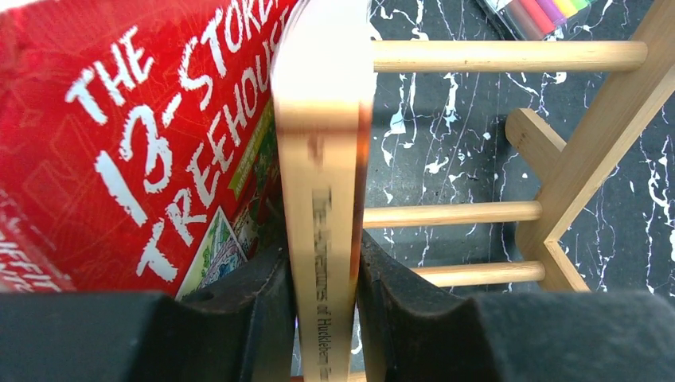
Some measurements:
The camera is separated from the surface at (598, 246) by 30cm.
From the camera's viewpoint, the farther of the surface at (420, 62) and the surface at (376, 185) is the surface at (376, 185).
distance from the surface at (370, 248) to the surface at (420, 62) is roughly 10cm
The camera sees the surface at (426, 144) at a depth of 29cm.
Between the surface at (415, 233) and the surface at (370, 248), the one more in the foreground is the surface at (370, 248).
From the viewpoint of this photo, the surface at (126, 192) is 6cm away.
